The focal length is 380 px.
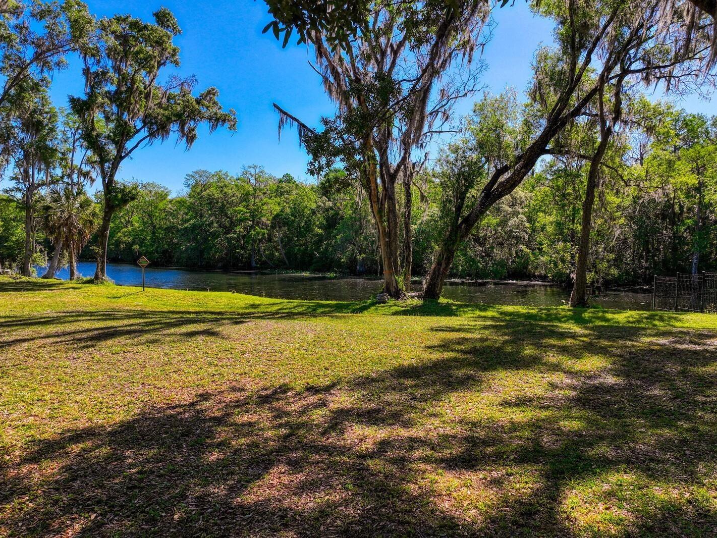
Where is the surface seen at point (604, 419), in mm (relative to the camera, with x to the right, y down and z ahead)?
(2303, 1409, 3483)

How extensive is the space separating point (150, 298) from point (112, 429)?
48.4 ft

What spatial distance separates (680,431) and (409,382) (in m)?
2.57

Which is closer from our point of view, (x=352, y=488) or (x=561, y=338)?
(x=352, y=488)

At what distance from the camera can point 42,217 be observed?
22940 millimetres

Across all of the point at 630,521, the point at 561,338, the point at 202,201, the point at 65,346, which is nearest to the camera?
the point at 630,521

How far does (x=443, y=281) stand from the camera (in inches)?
585

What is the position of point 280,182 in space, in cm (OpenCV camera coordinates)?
(-1419, -1590, 6958)

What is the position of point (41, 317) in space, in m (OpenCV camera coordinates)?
(-7.37, 1.12, 8.96)

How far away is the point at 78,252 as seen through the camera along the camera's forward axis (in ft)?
78.3

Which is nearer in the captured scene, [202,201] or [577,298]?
[577,298]

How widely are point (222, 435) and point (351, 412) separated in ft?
3.92

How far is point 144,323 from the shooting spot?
862 cm

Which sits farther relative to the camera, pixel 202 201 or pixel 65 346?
pixel 202 201

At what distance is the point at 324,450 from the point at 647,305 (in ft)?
79.9

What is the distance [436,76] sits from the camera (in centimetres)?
1159

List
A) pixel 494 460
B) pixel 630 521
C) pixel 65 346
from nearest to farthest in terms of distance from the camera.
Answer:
1. pixel 630 521
2. pixel 494 460
3. pixel 65 346

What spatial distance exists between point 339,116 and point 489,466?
33.7ft

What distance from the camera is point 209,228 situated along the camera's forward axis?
201 feet

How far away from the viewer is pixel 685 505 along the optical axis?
7.36ft

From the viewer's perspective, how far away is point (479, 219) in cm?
1431

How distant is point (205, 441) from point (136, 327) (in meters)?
5.98

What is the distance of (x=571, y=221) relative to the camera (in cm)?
2727
